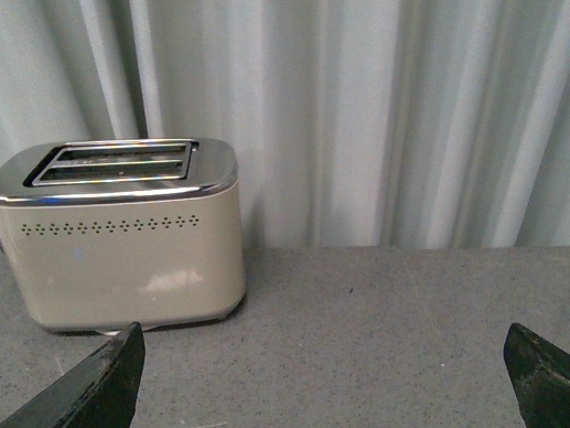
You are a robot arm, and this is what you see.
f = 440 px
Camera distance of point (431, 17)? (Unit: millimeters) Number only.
561
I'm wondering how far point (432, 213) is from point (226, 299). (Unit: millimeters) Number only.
347
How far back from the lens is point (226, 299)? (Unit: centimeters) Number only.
49.8
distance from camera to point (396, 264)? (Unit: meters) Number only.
0.631
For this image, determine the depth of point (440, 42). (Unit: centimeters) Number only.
57.2
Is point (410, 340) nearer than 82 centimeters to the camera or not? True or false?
true
